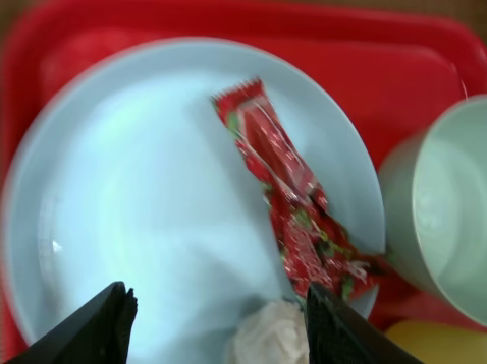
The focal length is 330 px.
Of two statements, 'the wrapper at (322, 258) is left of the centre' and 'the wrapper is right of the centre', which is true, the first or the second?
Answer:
the second
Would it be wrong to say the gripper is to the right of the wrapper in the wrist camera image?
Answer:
yes
